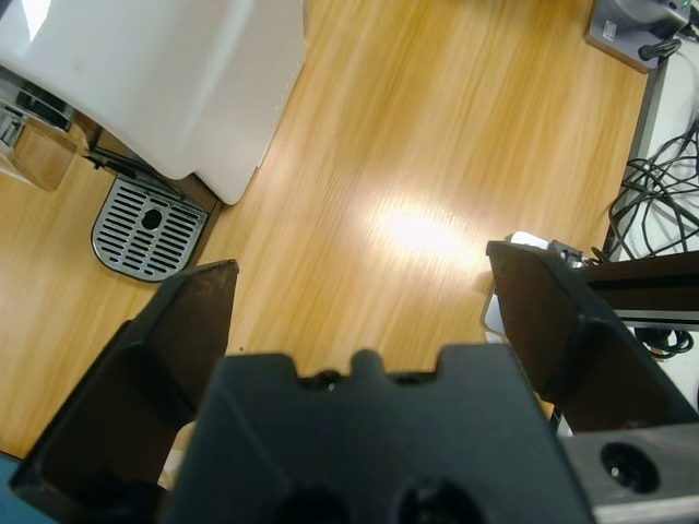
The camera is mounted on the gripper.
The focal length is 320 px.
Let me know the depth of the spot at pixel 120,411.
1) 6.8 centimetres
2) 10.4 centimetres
1

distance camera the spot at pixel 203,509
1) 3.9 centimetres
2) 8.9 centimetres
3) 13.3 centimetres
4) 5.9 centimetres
1

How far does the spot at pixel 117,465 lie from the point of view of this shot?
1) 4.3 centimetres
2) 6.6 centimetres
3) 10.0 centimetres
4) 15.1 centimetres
2

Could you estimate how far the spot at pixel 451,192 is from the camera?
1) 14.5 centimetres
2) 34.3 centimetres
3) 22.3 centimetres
2

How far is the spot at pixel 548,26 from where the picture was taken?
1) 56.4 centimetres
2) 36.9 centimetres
2

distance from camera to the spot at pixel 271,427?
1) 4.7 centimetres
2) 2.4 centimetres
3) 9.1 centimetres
1

